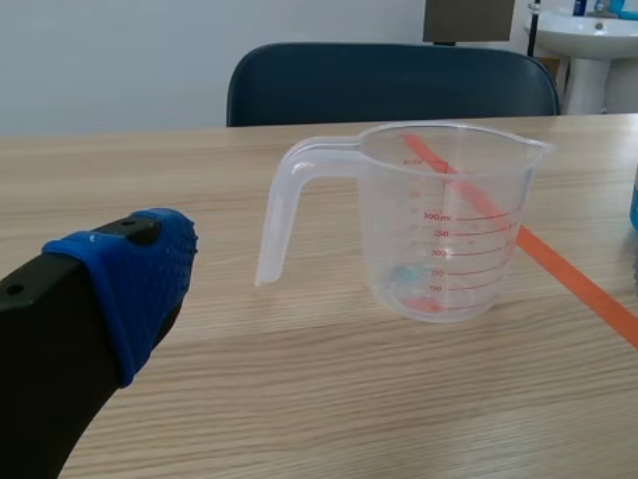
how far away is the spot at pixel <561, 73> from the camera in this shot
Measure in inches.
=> 97.4 inches.
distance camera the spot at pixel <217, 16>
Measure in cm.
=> 120.9 centimetres.
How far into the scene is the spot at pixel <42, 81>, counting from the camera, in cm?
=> 101.8 centimetres.
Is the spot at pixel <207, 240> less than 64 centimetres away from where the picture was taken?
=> Yes.
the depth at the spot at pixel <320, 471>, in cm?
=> 19.9 centimetres.
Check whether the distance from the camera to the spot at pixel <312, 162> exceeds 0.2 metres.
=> Yes.
